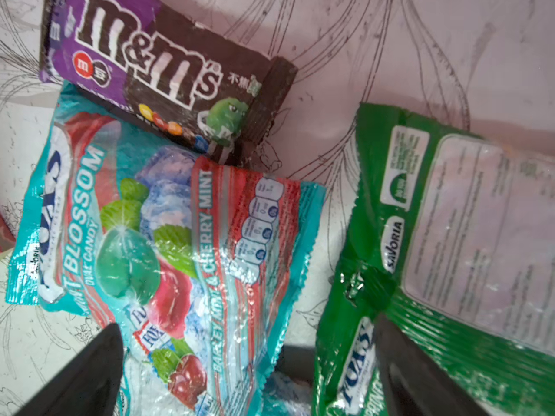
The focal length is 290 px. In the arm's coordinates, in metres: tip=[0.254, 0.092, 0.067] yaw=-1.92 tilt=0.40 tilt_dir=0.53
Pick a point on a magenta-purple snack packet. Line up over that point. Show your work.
Magenta-purple snack packet: pixel (199, 86)
Going straight down, the gripper lands at: (272, 288)
Error right in the picture: about -0.036 m
Error up in the picture: about 0.077 m
Picture right, in the arm's axes = (cos(yaw), sin(yaw)) = (cos(-1.92), sin(-1.92)) = (-0.342, -0.940)
Picture up, in the arm's axes = (-sin(yaw), cos(yaw)) = (0.940, -0.342)
Move = error right * picture right + error up * picture up = -0.036 * (-0.342, -0.940) + 0.077 * (0.940, -0.342) = (0.085, 0.008) m
New position = tip + move = (0.254, 0.092) + (0.085, 0.008) = (0.339, 0.100) m
Distance to move = sqrt(0.085^2 + 0.008^2) = 0.085 m
Already lined up (within 0.02 m)? 0.085 >= 0.02, so no
